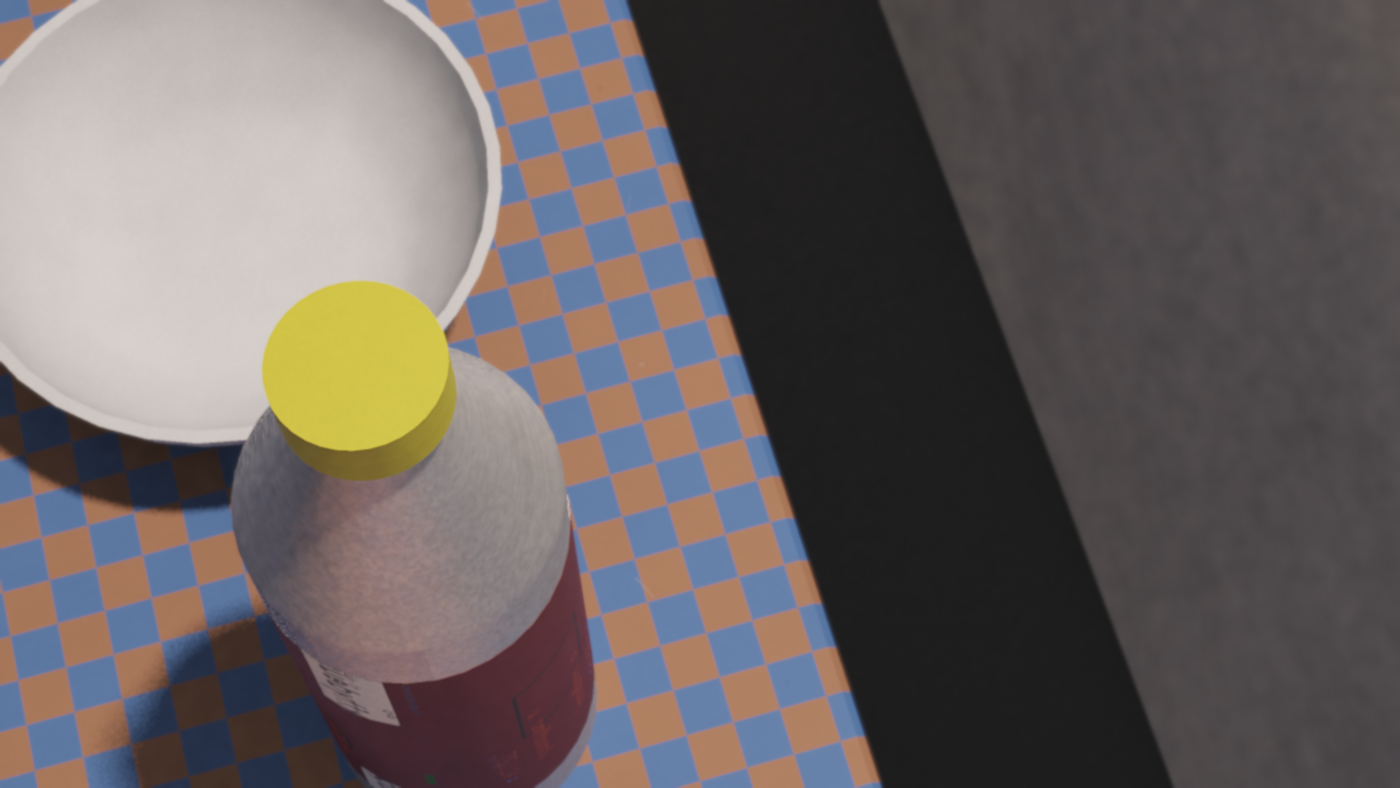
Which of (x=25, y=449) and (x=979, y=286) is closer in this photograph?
(x=25, y=449)

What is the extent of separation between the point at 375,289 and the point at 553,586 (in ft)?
0.265

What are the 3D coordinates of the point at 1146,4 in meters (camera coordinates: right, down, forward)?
(0.166, -0.145, 0.906)

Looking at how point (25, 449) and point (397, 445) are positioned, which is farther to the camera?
point (25, 449)

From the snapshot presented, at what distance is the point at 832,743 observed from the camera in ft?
1.815

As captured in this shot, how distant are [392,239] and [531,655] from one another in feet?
0.558

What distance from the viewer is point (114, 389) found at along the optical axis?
573mm

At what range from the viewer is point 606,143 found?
617mm

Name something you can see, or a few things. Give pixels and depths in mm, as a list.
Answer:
- bottle (416,548): 413 mm

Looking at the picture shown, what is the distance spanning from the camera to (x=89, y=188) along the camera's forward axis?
60.2 centimetres

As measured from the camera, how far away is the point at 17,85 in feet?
1.919

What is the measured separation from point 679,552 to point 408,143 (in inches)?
4.88

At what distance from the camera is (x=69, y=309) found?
586 mm

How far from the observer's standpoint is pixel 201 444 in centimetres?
54.6

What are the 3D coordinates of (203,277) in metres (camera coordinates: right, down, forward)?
(-0.122, -0.029, 0.598)

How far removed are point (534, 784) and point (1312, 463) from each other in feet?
1.371

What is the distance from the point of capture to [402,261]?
1.957 feet
